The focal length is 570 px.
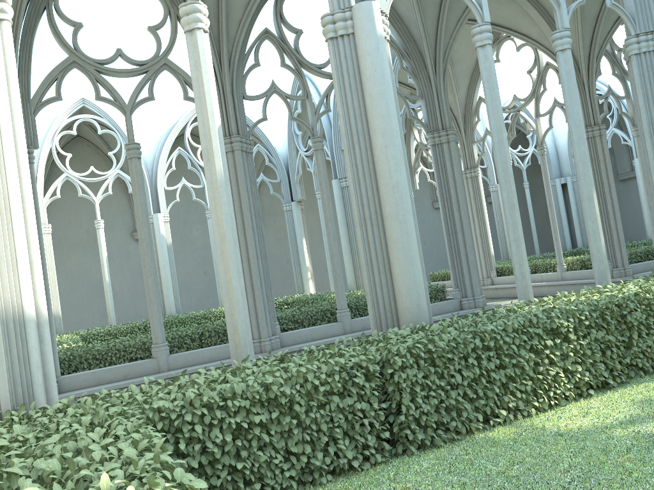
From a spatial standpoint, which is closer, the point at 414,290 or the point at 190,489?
the point at 190,489

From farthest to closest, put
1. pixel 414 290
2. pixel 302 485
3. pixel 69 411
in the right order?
pixel 414 290, pixel 302 485, pixel 69 411

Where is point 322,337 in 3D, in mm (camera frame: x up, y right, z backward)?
(-1671, -75, -10184)

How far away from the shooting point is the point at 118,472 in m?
2.08

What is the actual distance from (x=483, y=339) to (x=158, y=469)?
3129 millimetres

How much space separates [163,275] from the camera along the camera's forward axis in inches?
674

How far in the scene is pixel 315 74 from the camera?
429 inches

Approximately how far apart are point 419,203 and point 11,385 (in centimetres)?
2409

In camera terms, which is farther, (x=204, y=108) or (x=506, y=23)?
(x=506, y=23)

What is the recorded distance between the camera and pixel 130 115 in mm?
9300

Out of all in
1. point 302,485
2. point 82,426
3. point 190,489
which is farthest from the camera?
point 302,485

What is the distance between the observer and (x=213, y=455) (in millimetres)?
3695

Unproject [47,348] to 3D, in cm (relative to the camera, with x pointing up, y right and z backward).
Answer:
(-77, -209, -424)

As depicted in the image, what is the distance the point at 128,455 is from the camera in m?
2.34

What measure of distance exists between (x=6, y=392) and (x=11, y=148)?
5.80ft

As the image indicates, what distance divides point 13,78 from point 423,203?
23.7 metres

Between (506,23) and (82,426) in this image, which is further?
(506,23)

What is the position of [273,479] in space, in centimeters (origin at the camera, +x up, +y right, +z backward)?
(-157, -36, -379)

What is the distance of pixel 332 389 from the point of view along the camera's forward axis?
4084 mm

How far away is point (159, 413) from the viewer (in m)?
3.63

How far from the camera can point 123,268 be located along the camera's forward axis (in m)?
20.9

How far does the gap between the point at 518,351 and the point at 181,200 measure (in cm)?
1887

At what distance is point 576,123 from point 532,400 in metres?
3.78
